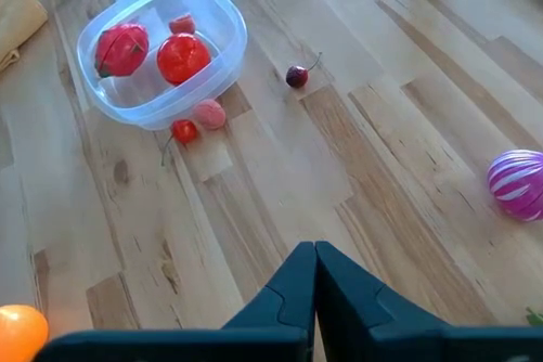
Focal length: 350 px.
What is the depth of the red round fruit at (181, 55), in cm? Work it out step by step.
Actual span: about 5.5 cm
Endpoints: (160, 71), (201, 41)
Span in pixels = sqrt((201 - 160)^2 + (71 - 41)^2) = 51 px
Distance from the camera = focal length * actual span / span in pixels = 350 * 5.5 / 51 = 37.7 cm
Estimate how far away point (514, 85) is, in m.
0.331
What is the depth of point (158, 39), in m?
0.439
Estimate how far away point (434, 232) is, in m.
0.291
